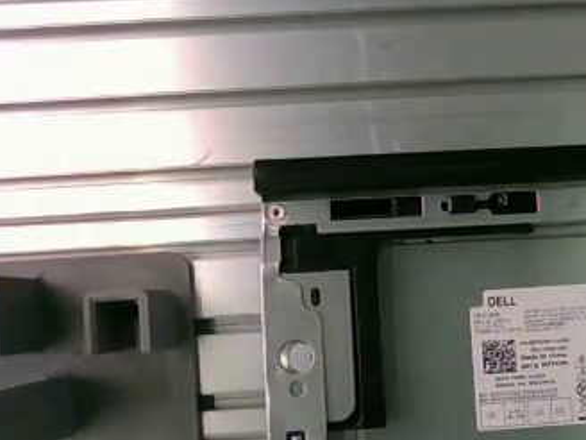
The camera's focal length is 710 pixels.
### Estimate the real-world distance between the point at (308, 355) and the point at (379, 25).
around 9.2 in

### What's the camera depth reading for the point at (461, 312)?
around 8.2 in

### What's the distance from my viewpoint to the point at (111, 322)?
around 13.7 in

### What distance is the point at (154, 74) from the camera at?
around 15.4 in

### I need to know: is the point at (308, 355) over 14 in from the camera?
nope

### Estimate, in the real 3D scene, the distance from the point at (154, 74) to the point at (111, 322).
around 5.3 in

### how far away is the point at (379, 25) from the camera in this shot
around 15.0 in

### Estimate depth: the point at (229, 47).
around 15.3 in

